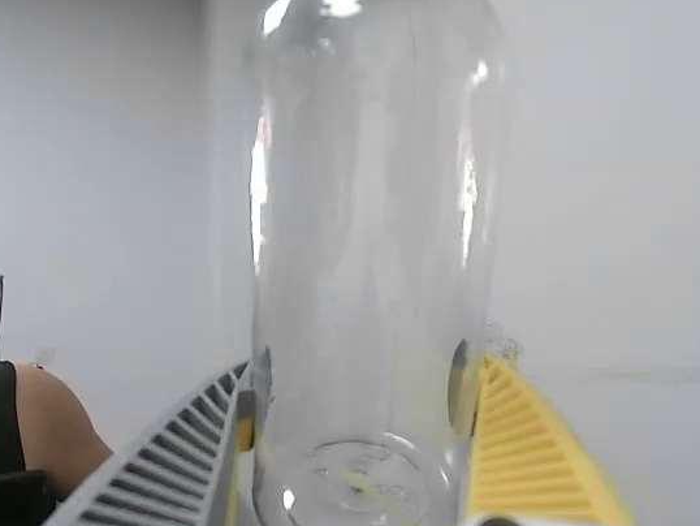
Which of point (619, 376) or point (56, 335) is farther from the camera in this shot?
point (56, 335)

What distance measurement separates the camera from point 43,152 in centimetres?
187.0

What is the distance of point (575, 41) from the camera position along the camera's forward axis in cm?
80.0

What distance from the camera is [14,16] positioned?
6.318 ft

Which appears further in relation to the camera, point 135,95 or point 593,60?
point 135,95

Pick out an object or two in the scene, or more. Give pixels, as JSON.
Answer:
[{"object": "bottle", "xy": [366, 280]}]

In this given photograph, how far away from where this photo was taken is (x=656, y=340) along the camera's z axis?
71.6cm

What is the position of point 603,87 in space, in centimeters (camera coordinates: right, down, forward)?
(32.7, -22.6, 76.8)

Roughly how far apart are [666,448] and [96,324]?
1.54 metres

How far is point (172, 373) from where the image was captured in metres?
1.73

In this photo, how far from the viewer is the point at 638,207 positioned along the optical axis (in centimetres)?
73.5

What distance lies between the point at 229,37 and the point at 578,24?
1300mm

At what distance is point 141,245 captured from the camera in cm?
182.4

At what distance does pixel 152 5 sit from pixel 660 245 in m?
1.83

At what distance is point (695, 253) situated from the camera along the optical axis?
68.4cm

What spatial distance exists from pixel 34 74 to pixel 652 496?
203.8 centimetres

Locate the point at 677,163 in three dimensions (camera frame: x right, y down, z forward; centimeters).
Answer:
(38.5, -11.7, 70.0)
